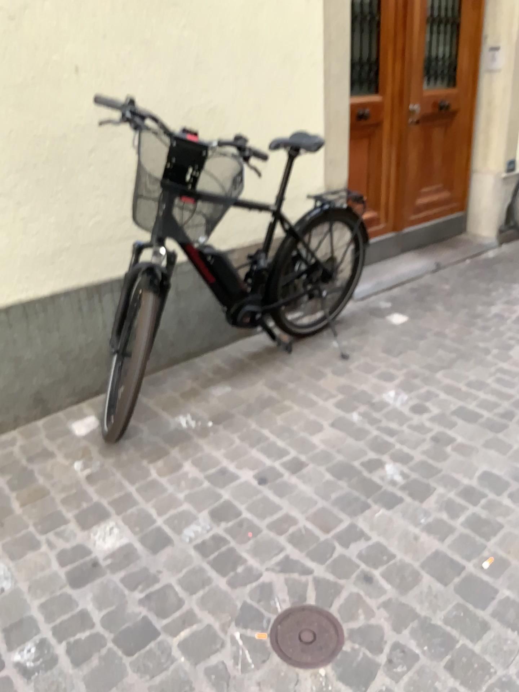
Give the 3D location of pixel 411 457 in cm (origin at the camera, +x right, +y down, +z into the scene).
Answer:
(55, 41, 215)

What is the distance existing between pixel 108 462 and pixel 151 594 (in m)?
0.67

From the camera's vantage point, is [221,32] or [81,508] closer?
[81,508]

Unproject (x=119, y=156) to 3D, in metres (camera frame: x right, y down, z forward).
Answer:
(-0.58, -0.77, 2.41)

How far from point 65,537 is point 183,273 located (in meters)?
1.30

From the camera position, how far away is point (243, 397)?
2568 mm

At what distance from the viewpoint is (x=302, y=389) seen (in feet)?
8.57

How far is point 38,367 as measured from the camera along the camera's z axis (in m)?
2.42

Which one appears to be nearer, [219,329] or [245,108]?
[245,108]

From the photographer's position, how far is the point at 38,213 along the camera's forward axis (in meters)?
2.25

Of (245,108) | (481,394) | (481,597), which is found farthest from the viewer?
(245,108)

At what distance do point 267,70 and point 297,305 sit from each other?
3.69ft

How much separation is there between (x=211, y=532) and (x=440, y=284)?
254 centimetres

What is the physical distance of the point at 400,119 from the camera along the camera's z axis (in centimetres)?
381

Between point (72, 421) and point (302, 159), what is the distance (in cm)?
172

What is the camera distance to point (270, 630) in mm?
1518

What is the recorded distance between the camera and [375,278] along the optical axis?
3875 mm

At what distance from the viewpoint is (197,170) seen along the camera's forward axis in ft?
6.46

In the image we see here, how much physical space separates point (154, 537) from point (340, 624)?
0.64 metres

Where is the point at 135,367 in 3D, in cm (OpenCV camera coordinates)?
(-43, 8, 202)

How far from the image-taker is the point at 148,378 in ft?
8.85

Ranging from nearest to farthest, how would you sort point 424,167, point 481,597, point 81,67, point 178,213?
point 481,597 < point 178,213 < point 81,67 < point 424,167

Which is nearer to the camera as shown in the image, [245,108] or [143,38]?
[143,38]
